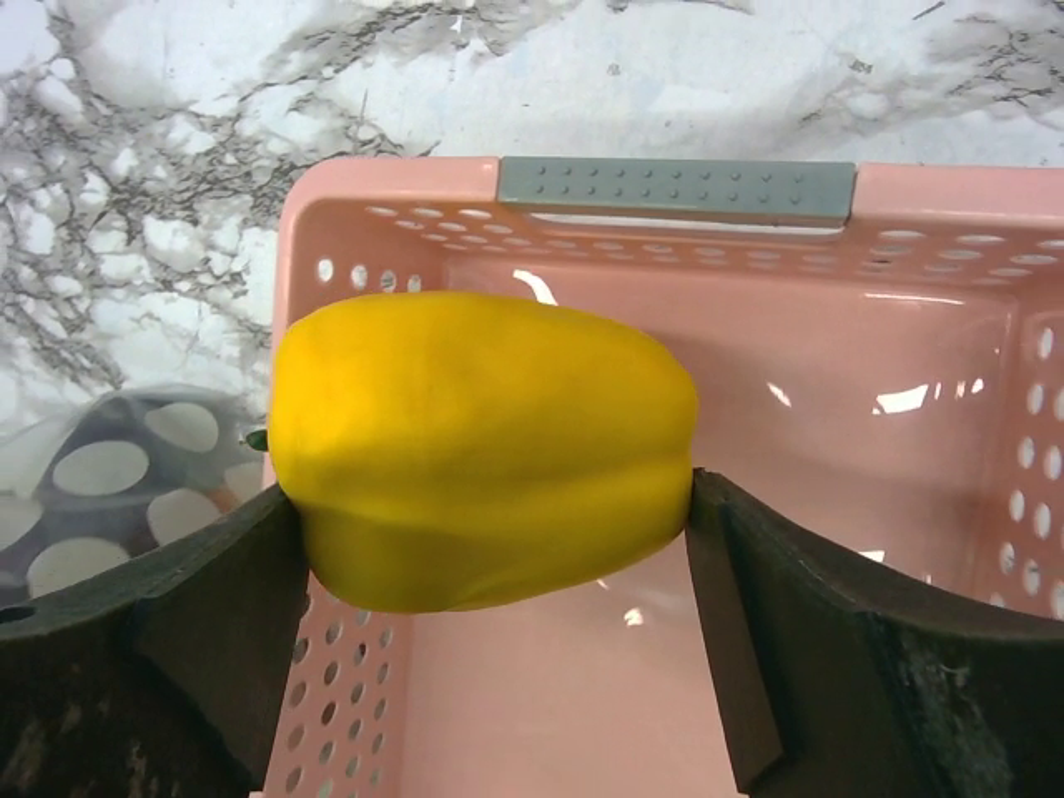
> Between the yellow pepper and the pink slotted basket, which is further from where the shot was taken?
a) the yellow pepper
b) the pink slotted basket
b) the pink slotted basket
> Width across the yellow pepper, please.
a) 40 mm
b) 19 mm
c) 9 mm
d) 83 mm
d) 83 mm
> The pink slotted basket near column 870, row 344 to the yellow pepper near column 477, row 449, how far?
a) 257 mm
b) 84 mm
c) 450 mm
d) 147 mm
d) 147 mm
